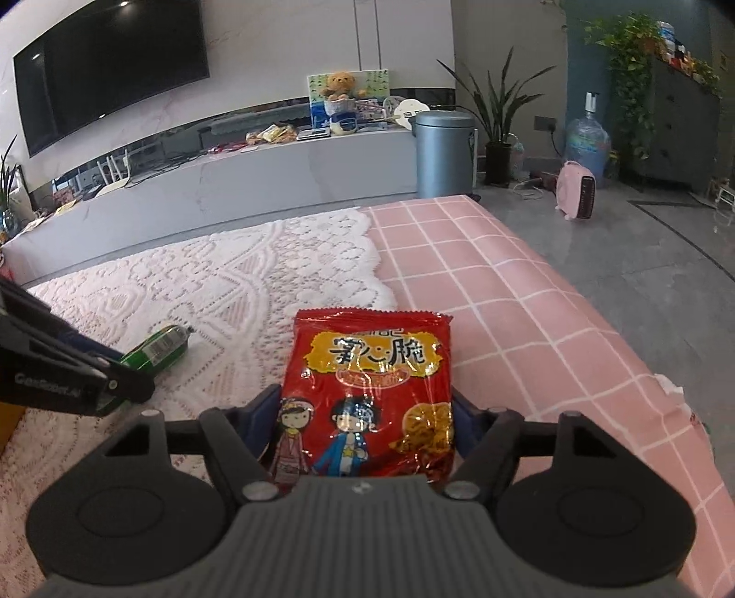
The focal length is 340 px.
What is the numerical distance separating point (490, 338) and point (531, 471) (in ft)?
0.303

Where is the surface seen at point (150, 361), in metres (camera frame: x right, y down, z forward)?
(-0.128, 0.032, 0.178)

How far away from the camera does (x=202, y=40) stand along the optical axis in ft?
3.449

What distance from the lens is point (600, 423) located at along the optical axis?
135 millimetres

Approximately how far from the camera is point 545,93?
4.984ft

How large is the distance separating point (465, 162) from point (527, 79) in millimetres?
893

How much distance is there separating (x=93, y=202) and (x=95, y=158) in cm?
34.1

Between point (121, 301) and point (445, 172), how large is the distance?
4.213ft

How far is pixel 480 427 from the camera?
0.097 meters

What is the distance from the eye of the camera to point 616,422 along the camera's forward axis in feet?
0.436

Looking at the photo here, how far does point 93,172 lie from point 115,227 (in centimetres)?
43.1

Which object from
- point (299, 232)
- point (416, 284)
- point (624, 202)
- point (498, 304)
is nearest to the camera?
point (498, 304)

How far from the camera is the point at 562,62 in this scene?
1388 mm

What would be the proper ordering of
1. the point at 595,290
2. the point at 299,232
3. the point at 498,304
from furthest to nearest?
the point at 595,290 → the point at 299,232 → the point at 498,304

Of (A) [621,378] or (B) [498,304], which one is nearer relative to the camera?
(A) [621,378]

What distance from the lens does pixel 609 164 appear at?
1703 mm

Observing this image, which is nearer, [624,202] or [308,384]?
[308,384]

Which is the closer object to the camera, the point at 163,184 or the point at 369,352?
the point at 369,352

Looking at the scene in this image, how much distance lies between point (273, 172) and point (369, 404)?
1.460 meters

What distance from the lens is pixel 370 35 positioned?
1.259m

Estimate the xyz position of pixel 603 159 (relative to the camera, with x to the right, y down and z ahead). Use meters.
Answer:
(1.414, -0.878, 1.510)

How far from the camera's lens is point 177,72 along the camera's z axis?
1119 millimetres

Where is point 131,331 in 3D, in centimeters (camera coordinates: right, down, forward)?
(-18.4, 1.8, 22.9)
